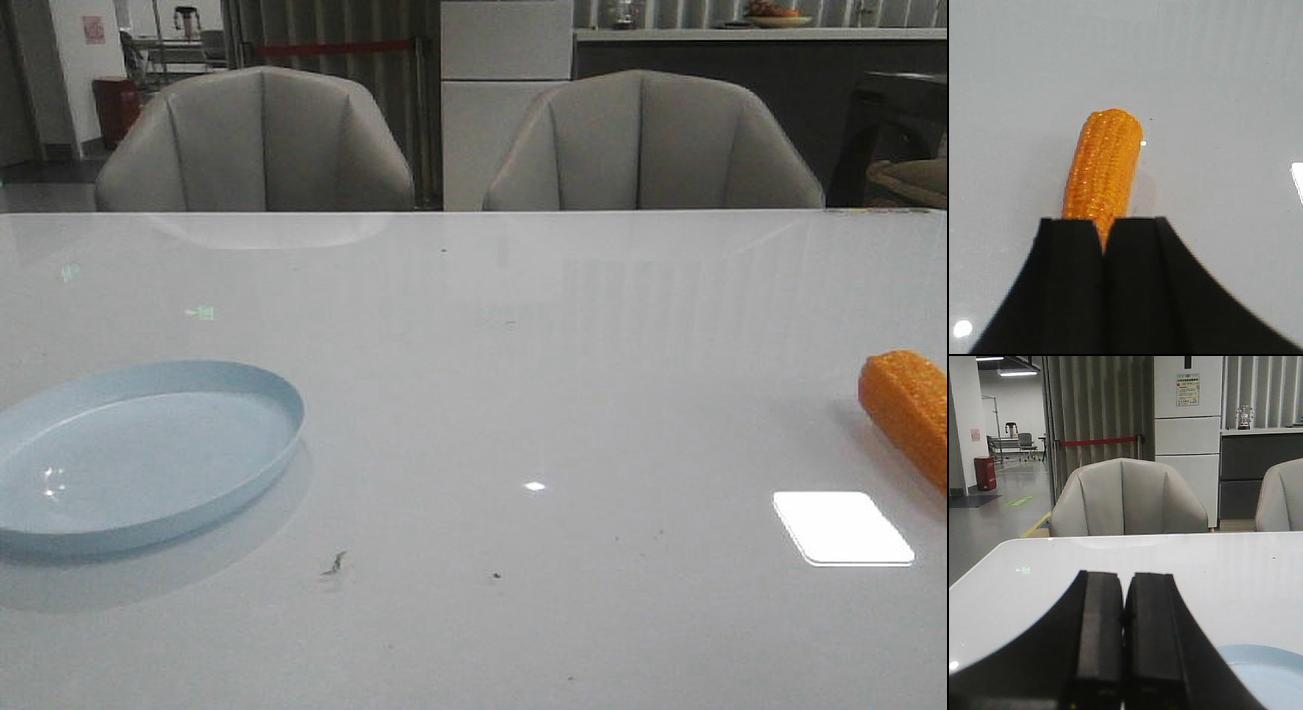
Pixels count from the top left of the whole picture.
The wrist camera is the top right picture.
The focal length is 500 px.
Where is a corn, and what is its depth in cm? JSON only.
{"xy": [1105, 157], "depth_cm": 32.9}
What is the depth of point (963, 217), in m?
0.339
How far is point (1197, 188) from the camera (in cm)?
37.2
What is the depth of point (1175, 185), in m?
0.374
